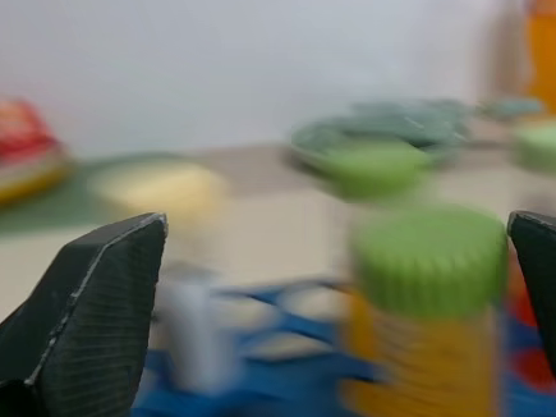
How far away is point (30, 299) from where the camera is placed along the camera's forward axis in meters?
0.067

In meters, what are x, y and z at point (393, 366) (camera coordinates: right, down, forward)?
(0.027, 0.036, 0.117)

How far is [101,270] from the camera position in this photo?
7.3 cm

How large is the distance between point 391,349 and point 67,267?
2.90 inches

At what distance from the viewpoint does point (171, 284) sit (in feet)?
0.543

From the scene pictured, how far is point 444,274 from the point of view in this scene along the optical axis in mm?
97

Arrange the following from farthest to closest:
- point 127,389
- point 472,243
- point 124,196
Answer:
point 124,196, point 472,243, point 127,389

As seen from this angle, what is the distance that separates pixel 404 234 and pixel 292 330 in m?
0.104

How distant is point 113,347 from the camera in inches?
2.94

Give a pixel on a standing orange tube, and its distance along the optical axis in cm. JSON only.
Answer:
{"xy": [428, 362], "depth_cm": 10.9}

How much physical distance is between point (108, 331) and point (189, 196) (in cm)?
8.7

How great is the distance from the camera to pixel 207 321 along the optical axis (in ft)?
0.574

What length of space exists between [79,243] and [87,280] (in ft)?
0.035

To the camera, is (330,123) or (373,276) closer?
(373,276)

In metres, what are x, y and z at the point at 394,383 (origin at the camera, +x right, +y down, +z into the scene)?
(0.027, 0.041, 0.119)

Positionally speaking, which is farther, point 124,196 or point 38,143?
point 38,143

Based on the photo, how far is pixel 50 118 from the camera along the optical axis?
1.933 ft

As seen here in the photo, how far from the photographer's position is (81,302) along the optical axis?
6.7 cm
